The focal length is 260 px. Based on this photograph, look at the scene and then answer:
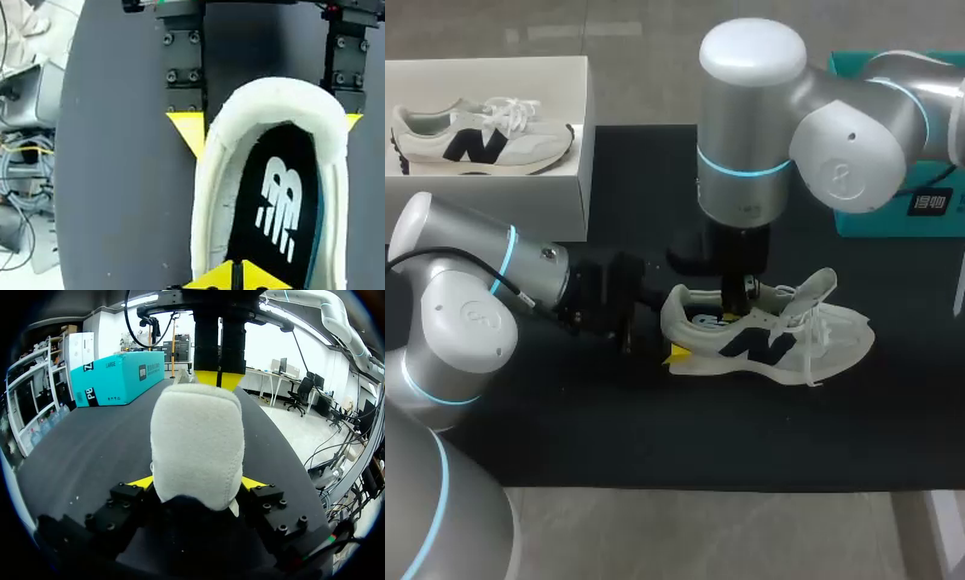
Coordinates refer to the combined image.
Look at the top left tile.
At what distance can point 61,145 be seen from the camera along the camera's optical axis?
22.7 centimetres

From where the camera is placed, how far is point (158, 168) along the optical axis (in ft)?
0.66

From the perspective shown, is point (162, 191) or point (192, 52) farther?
point (162, 191)

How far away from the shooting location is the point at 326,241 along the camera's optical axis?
0.10 metres

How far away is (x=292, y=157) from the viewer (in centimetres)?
14.0

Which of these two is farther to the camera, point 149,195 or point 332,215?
point 149,195

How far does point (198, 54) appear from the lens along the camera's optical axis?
127mm

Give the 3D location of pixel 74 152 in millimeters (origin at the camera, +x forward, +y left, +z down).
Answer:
(223, 111, 4)

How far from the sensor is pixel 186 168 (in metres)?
0.20

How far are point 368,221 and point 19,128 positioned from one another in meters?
1.05

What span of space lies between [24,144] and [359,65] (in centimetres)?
105.2

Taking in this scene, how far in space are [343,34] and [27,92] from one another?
3.198 ft

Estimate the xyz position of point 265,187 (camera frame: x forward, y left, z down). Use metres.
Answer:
(0.146, -0.043, 0.025)

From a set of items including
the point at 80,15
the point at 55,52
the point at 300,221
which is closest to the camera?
the point at 300,221

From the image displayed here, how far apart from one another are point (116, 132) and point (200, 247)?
13.3 cm

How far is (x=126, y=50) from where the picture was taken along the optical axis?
0.22 m

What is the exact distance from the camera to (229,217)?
15.1 centimetres
